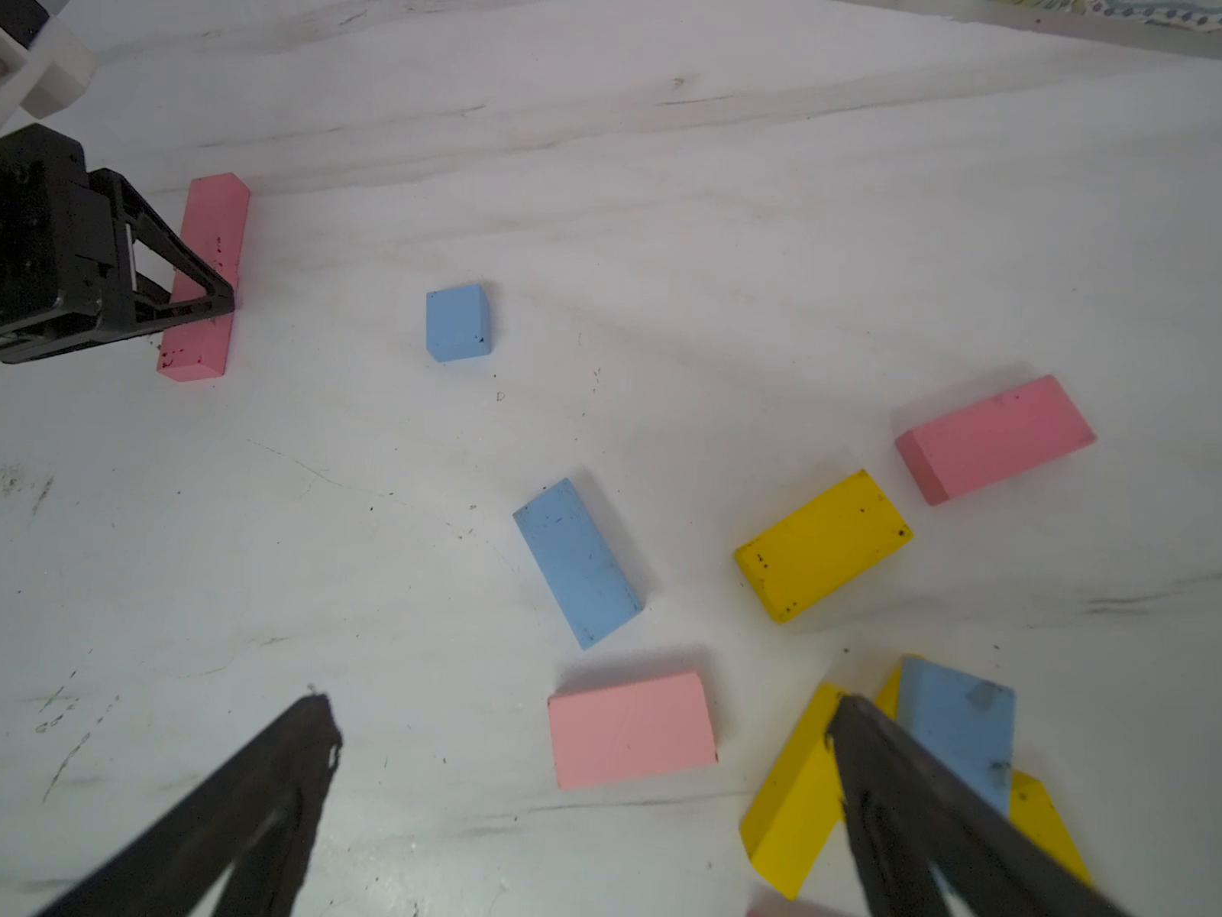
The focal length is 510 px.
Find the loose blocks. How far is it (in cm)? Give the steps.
Position in the image: (824, 547)
Opposite edges: (754, 590), (890, 502)
Apparent size = √((890 − 754)² + (590 − 502)²) = 162 px
True size ≈ 6.3 cm
Distance from the camera = focal length × true size ÷ apparent size = 510 × 6.3 ÷ 162 = 19.8 cm
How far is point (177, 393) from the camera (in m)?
0.284
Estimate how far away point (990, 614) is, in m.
0.199
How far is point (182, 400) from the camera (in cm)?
28.3
